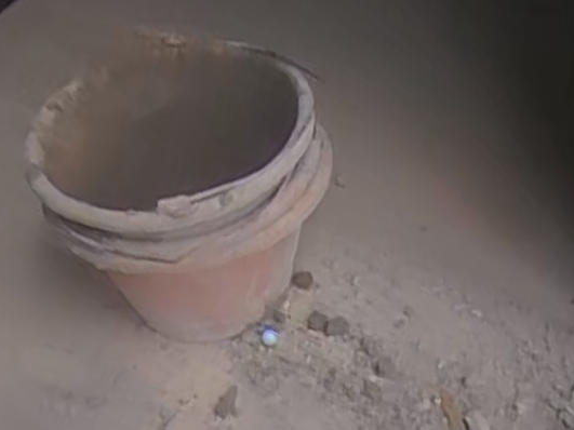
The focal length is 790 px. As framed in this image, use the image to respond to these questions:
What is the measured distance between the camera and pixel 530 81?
0.720 meters

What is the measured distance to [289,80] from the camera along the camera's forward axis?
0.709 metres

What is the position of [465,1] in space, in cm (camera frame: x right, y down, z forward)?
(15.8, -18.9, 70.1)

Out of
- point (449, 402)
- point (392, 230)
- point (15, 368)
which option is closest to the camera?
point (449, 402)

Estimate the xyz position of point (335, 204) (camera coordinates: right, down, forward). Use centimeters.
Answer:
(5.8, -1.2, 94.3)

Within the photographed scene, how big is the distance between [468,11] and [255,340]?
0.364 meters

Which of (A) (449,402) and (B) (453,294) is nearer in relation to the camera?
(A) (449,402)

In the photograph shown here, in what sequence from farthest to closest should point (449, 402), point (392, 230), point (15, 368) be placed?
point (392, 230) > point (15, 368) > point (449, 402)

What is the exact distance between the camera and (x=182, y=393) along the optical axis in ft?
2.371

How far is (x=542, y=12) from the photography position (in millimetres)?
604

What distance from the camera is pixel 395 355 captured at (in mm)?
734

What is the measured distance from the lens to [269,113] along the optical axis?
74.3 cm

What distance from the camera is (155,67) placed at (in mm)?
794

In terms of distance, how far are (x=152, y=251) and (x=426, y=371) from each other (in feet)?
0.902

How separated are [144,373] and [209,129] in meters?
0.244

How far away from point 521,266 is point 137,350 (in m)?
0.409

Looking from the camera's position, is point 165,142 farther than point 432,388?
Yes

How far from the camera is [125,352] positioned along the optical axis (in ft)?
2.549

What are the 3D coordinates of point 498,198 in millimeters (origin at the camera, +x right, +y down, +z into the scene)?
(225, -18, 838)

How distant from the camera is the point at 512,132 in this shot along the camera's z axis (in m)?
0.785

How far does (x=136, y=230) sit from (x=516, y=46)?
0.360 metres

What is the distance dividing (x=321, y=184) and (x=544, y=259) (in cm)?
29.7
